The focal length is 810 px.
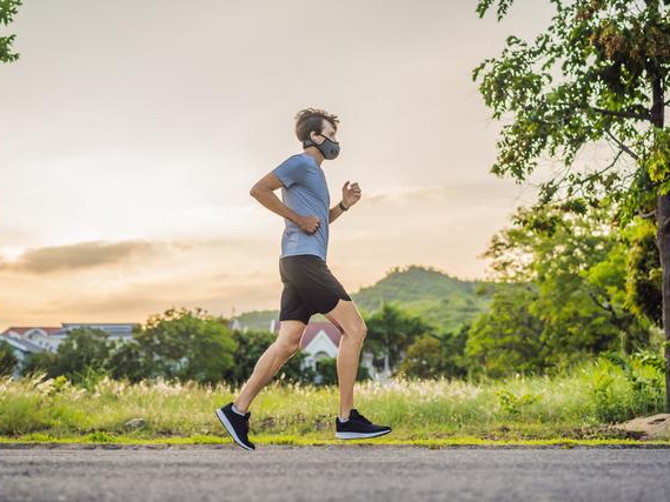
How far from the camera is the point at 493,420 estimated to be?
35.5 feet

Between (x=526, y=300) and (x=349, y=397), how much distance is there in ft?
110

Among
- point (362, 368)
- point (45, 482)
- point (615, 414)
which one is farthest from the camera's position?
point (362, 368)

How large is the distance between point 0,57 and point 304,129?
8.89 m

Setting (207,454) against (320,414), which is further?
(320,414)

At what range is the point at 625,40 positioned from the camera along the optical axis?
991cm

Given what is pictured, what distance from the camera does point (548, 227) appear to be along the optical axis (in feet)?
38.7

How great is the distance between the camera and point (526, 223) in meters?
11.8

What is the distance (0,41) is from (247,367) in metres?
49.3

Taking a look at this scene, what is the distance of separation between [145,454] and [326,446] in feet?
5.36

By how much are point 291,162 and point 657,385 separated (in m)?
6.83

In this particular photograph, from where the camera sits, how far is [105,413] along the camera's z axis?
456 inches

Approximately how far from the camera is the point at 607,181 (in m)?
11.1

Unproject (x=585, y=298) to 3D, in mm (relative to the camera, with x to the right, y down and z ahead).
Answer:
(10027, 1883, 32142)

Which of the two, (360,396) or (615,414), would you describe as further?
(360,396)

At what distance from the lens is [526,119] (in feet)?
35.6

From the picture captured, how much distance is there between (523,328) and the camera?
3803 centimetres

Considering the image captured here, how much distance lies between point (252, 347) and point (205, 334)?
8.18m

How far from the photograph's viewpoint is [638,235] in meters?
14.4

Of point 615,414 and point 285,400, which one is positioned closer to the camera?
point 615,414

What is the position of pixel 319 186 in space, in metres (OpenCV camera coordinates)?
(-0.12, -0.50, 6.28)

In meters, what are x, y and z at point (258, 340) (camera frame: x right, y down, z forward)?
(-6.01, 7.03, 63.41)

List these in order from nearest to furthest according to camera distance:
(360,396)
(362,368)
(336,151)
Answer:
(336,151)
(360,396)
(362,368)
